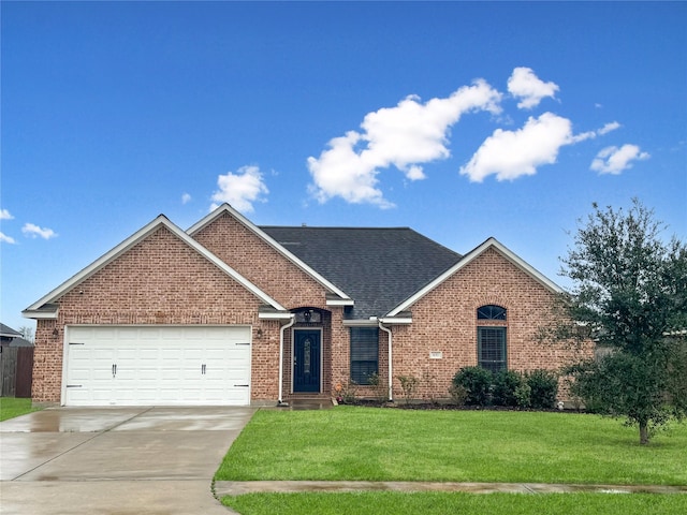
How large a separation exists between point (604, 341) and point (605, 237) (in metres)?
2.06

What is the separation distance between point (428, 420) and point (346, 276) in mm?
8928

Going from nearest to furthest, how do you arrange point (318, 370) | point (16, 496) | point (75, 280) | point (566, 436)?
1. point (16, 496)
2. point (566, 436)
3. point (75, 280)
4. point (318, 370)

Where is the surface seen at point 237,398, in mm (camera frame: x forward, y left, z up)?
(19219, 3010, -4019)

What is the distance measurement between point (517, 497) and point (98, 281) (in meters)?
14.6

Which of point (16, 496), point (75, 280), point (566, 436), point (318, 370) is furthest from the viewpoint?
point (318, 370)

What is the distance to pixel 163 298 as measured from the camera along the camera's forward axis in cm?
1928

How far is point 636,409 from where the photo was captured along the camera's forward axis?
12.7 meters

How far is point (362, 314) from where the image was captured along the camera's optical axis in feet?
72.2

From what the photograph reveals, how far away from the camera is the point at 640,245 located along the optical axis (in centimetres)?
1296

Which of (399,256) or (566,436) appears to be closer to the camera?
(566,436)

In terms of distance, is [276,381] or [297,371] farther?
[297,371]

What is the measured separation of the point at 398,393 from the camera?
21000 mm

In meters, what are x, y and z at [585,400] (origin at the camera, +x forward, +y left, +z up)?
(13.54, -4.86, -2.87)

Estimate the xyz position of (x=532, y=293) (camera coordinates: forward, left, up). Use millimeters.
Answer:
(21625, -6070, -1152)

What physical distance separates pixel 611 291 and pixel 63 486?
32.8ft

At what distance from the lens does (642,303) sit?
41.9 ft

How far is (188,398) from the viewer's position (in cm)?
1917

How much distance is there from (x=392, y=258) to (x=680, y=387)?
14.0 meters

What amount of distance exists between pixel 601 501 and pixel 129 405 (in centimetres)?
1439

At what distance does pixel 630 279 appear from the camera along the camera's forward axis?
42.7 feet

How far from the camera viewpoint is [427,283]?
70.4 feet

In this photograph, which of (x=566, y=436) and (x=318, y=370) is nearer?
(x=566, y=436)
